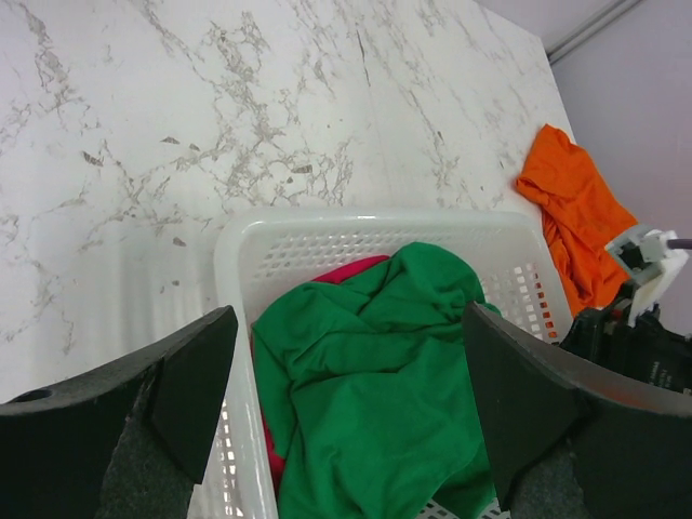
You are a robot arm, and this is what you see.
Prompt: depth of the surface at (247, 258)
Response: 29 centimeters

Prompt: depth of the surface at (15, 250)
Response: 28 centimeters

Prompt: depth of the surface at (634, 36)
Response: 80 centimeters

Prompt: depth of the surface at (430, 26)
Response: 65 centimeters

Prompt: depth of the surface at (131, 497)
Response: 8 centimeters

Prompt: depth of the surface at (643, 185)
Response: 79 centimeters

